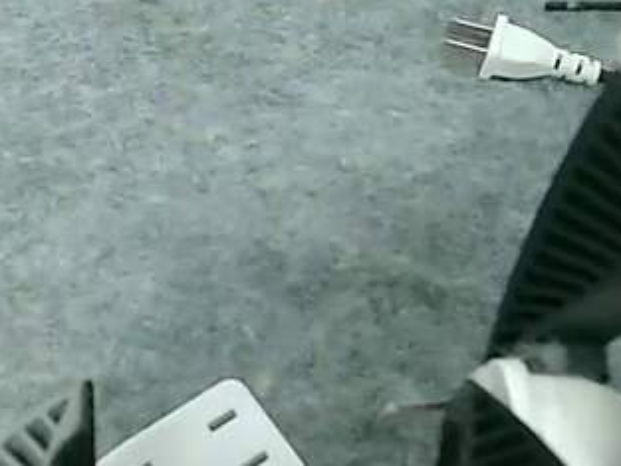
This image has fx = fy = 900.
### How do the spot at pixel (x=395, y=409) and the spot at pixel (x=578, y=38) compare, which is closer to the camera?
The spot at pixel (x=395, y=409) is closest.

### Estimate the distance from the camera to the spot at pixel (x=100, y=30).
I'd estimate 0.247 m.

### Could you work out the distance between the spot at pixel (x=102, y=66) and the spot at pixel (x=578, y=38)?
That's roughly 0.135 m.

### Estimate the true distance between the spot at pixel (x=395, y=409) and the spot at pixel (x=223, y=173).
Estimated: 0.072 m.

### Camera distance of the spot at pixel (x=223, y=173)?
0.232 m or so.

